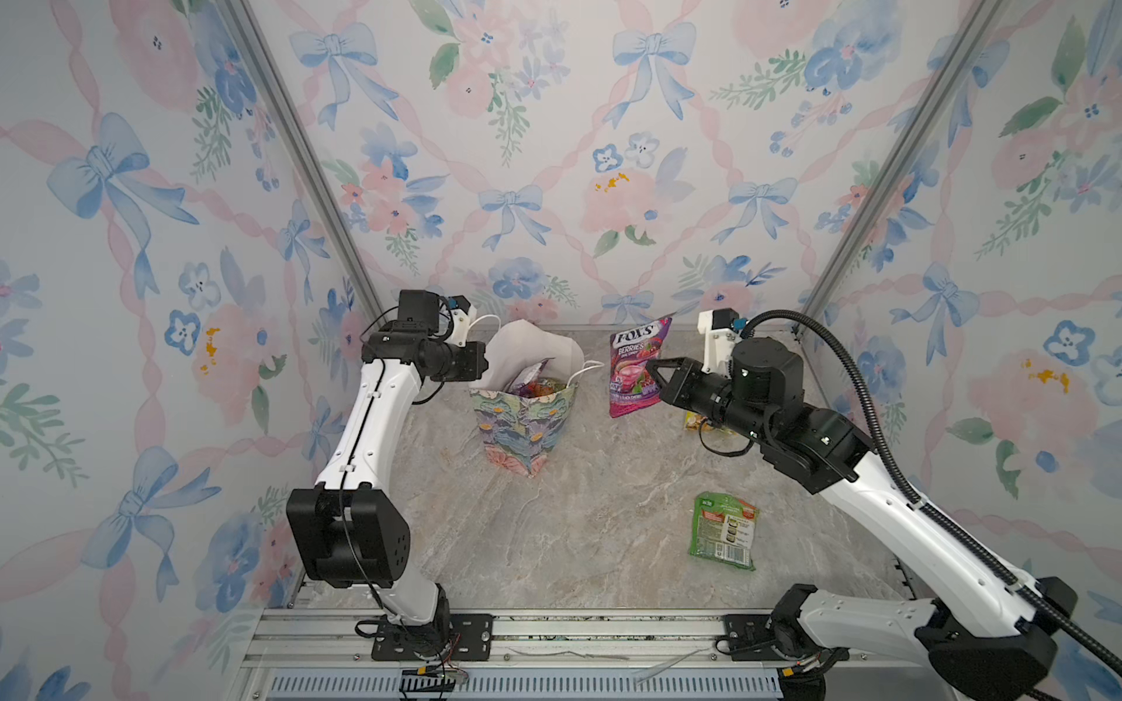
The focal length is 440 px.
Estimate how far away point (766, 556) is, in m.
0.846
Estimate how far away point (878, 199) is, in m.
0.936
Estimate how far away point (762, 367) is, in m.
0.461
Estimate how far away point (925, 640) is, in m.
0.472
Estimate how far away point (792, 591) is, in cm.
69.5
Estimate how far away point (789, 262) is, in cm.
110.9
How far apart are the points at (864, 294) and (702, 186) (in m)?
0.464
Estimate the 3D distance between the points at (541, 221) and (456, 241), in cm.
21.5
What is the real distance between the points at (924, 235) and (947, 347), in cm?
22.2
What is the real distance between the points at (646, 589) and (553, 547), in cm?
19.1
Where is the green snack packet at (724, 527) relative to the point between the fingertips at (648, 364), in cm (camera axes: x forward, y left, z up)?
20.7, -19.1, -32.2
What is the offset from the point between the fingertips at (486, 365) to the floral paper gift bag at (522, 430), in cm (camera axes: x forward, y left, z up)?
-1.2, -7.1, -12.4
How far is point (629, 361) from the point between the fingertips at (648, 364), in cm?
4.4
